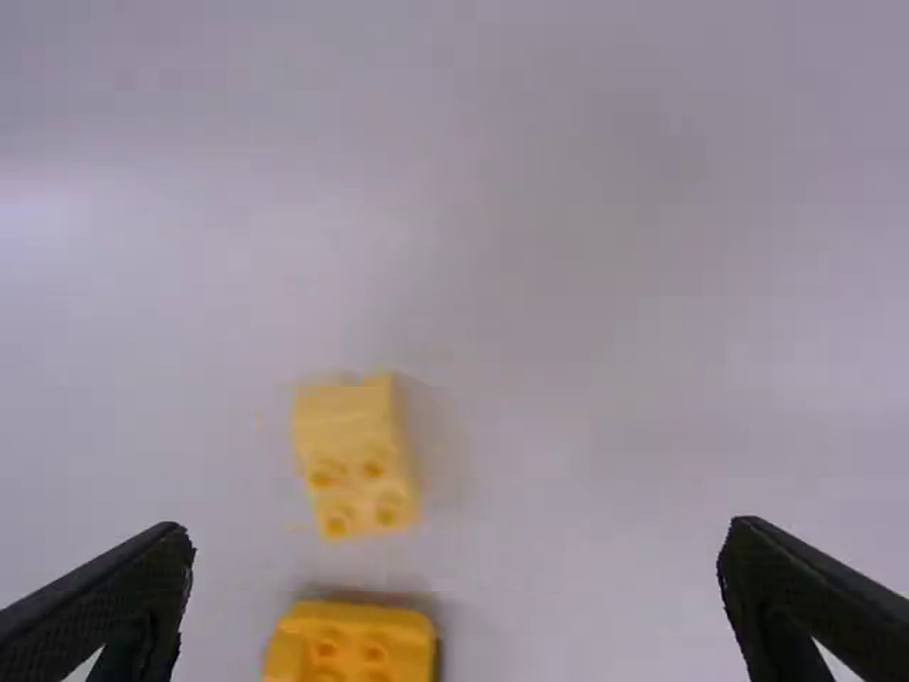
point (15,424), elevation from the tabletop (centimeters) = 0
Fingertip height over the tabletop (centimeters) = 9
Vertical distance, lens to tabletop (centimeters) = 17
